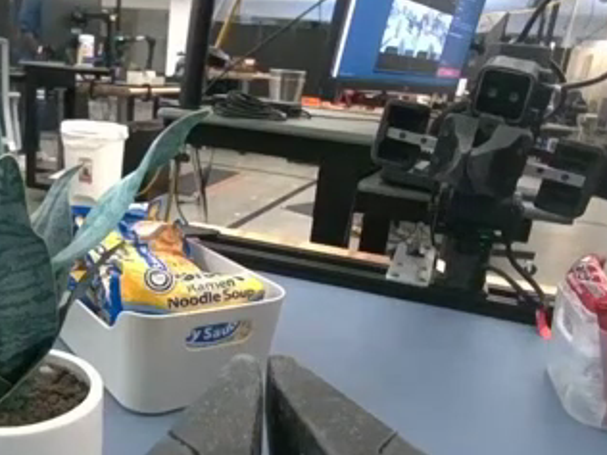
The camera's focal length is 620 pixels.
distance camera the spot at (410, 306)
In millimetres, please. 731
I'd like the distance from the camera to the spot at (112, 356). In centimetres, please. 43.9
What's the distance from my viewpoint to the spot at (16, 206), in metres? 0.224
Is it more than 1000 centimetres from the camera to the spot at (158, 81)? no
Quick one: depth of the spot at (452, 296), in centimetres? 75.3
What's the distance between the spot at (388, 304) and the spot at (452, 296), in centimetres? 7.9
